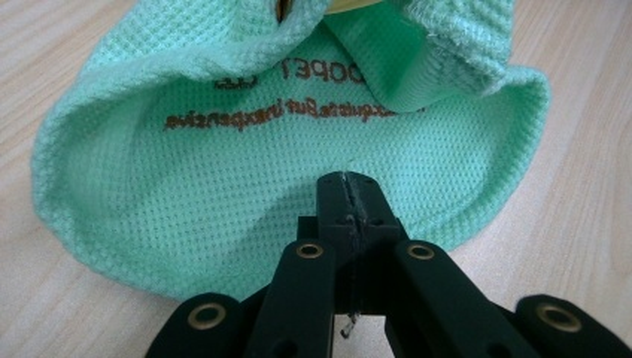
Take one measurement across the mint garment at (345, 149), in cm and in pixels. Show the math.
Actual span ≈ 14.8 cm
Edge pixels: (35, 149), (534, 149)
Span in pixels = 534 − 35 = 499 px
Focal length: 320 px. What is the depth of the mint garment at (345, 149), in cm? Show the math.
Distance = focal length × actual span ÷ span in pixels = 320 × 14.8 ÷ 499 = 9.5 cm
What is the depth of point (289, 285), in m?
0.058
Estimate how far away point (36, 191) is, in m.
0.081
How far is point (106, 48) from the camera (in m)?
0.091
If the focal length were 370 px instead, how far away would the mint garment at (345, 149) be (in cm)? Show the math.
Distance = focal length × actual span ÷ span in pixels = 370 × 14.8 ÷ 499 = 11.0 cm
